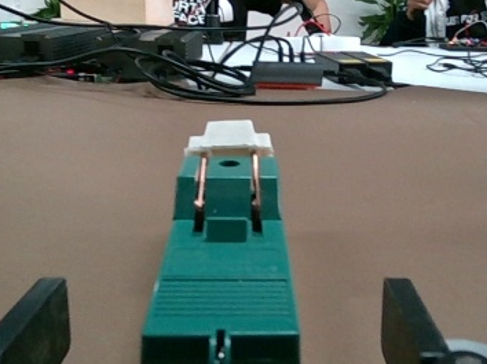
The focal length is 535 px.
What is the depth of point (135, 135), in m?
0.44
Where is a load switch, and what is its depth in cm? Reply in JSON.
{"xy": [222, 228], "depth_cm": 19.1}
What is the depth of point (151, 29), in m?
0.83
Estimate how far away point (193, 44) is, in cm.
77.1
